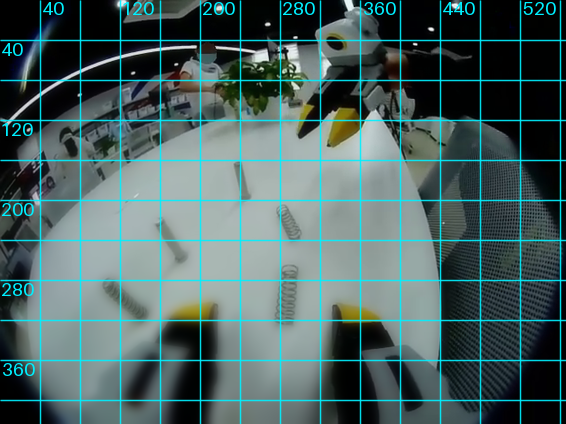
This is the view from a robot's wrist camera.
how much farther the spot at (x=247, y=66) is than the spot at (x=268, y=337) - 46.4 cm
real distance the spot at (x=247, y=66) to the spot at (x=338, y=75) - 64.7 cm
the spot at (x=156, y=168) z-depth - 51.3 cm
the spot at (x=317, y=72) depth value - 381.9 cm
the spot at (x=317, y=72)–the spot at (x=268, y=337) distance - 559.6 cm
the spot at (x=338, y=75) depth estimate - 18.2 cm
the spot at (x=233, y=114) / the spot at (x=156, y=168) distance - 53.8 cm
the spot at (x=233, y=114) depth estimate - 85.2 cm
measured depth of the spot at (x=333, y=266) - 16.8 cm
